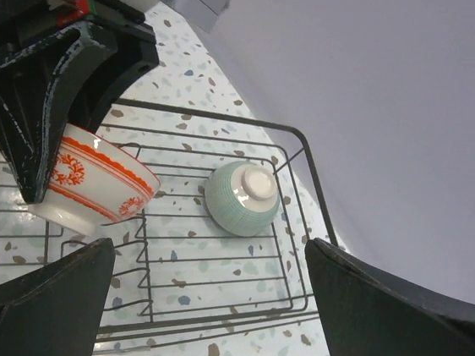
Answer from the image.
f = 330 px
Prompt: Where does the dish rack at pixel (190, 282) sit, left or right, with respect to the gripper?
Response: From what I can see, left.

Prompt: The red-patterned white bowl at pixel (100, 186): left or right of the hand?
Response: Left, I think.

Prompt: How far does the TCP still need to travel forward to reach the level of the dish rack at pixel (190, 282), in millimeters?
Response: Looks like 116 mm.

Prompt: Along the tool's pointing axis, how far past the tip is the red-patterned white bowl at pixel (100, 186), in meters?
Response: Approximately 0.07 m.

